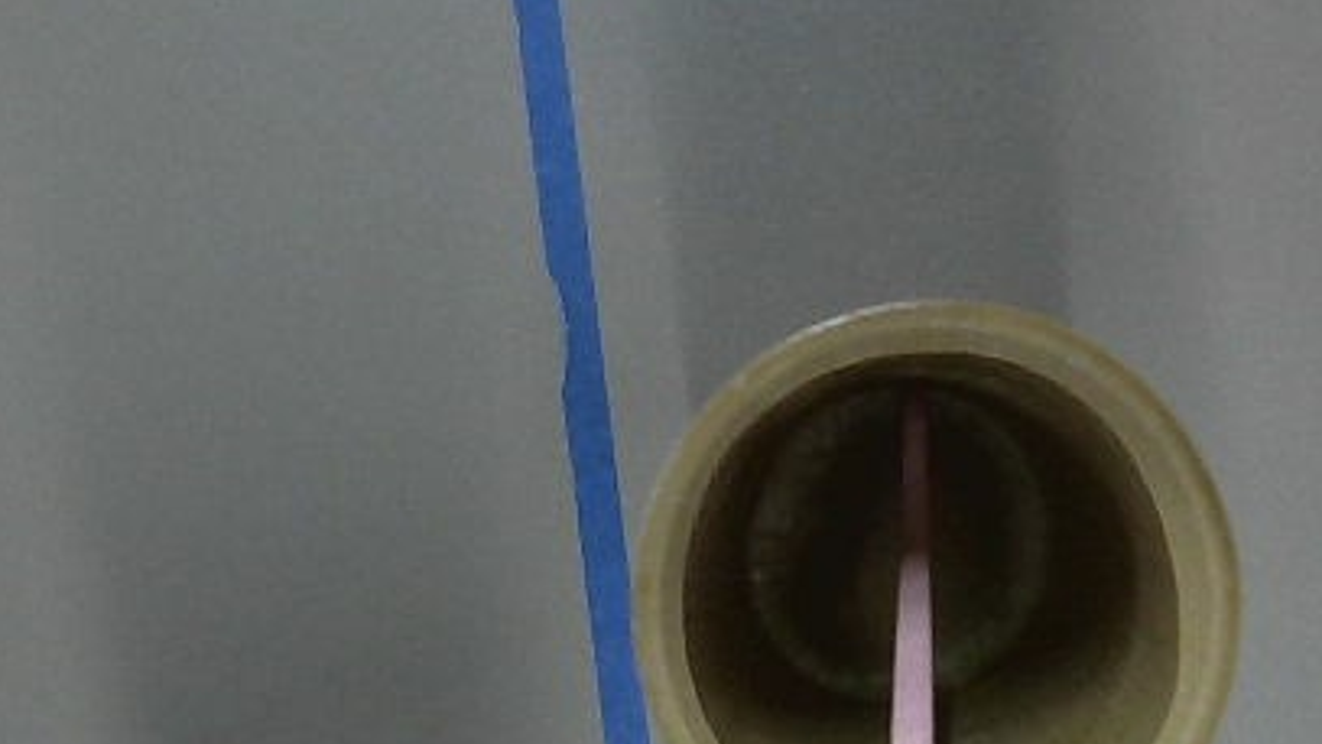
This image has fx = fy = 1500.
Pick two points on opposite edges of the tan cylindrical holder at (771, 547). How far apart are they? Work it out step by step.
Real span ≈ 8.0 cm
Edges: (638, 605), (1235, 605)
Span in the image = 1235 - 638 = 597 px
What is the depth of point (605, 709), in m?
0.334
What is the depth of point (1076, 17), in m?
0.325
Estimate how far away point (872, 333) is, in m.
0.205
